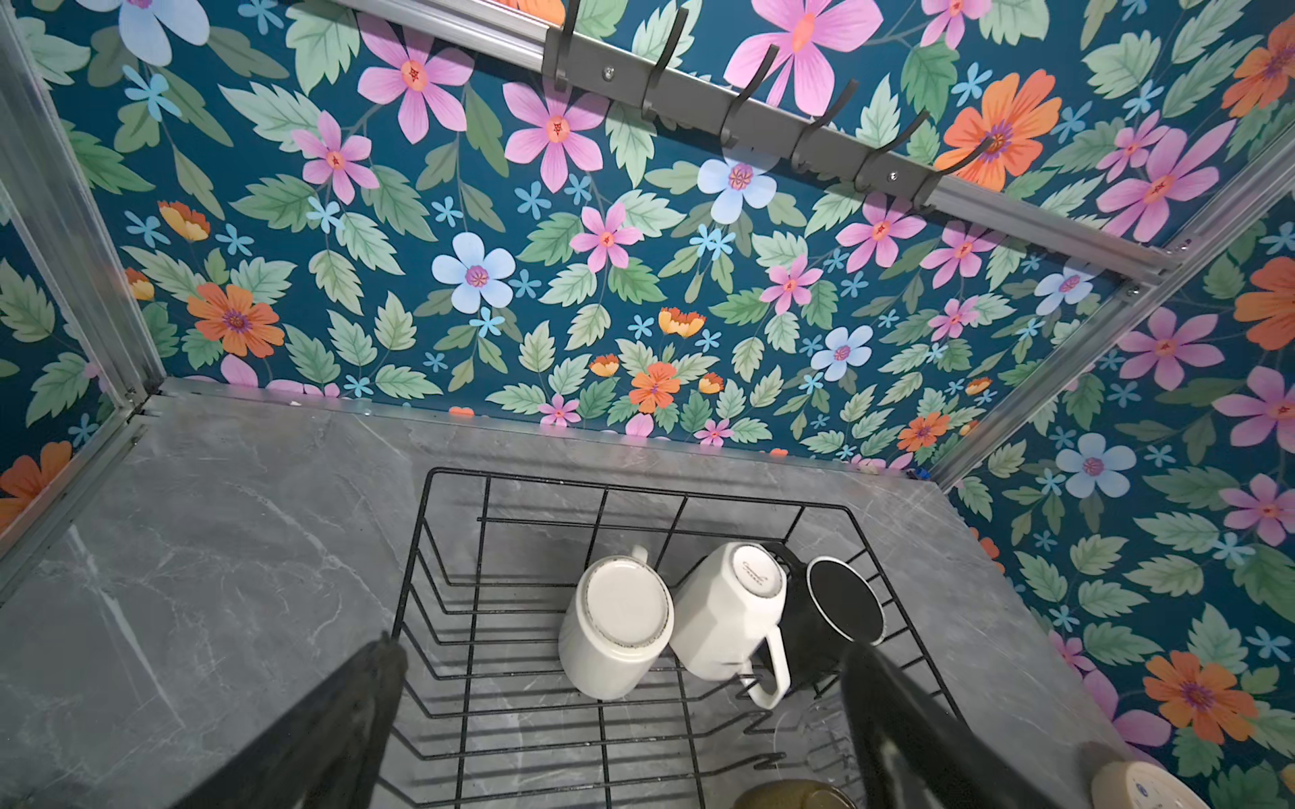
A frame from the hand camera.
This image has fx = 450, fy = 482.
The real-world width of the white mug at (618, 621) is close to 8.0cm.
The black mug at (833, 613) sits 39.3cm from the camera.
